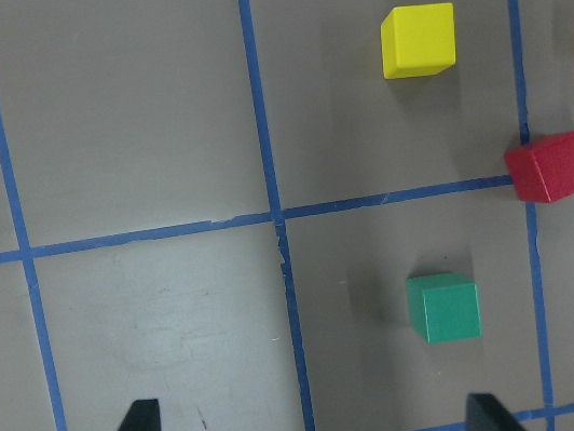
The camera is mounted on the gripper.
**depth of the surface at (313, 15)
Reply in plain English.**
From the lens, the surface at (313, 15) is about 0.460 m away.

**How far does the camera sit from the surface at (543, 147)? Reply in plain English.**
The picture puts the surface at (543, 147) at a depth of 0.434 m.

**Between the surface at (313, 15) and the surface at (463, 258), what's the distance? Reply in plain English.**
The straight-line distance between the surface at (313, 15) and the surface at (463, 258) is 0.270 m.

**1 m: is the surface at (463, 258) farther than that from the camera? Return a boolean.**
False

**From this vantage point, how far off is the surface at (243, 1)? Reply in plain English.**
The distance from the camera to the surface at (243, 1) is 0.455 m.

**Please report the distance between the lens and the surface at (199, 297). Reply in plain English.**
The camera depth at the surface at (199, 297) is 0.478 m.

**Estimate how far from the lens the surface at (83, 89) is. Reply in plain English.**
The surface at (83, 89) sits 0.454 m from the camera.

**If I'm looking through this camera, how far away is the surface at (336, 361)? Reply in plain English.**
The camera sees the surface at (336, 361) at a depth of 0.491 m.

